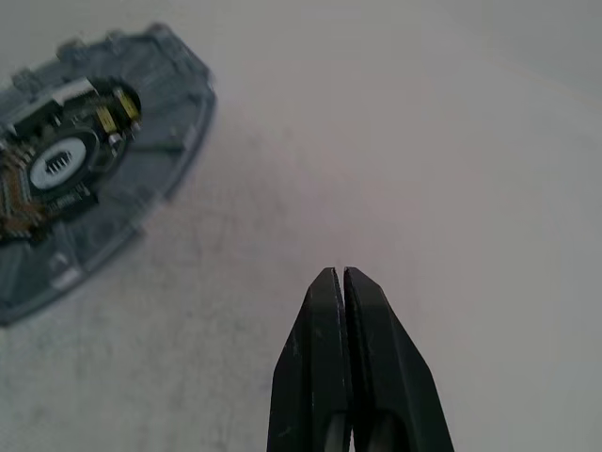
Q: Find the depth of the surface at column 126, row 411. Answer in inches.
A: ~4.9 inches
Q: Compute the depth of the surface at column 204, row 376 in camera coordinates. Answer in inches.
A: ~5.0 inches
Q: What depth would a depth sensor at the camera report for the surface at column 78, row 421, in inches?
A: ~4.8 inches
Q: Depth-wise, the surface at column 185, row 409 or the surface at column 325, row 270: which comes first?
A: the surface at column 325, row 270
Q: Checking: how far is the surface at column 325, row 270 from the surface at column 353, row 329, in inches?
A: ~0.9 inches
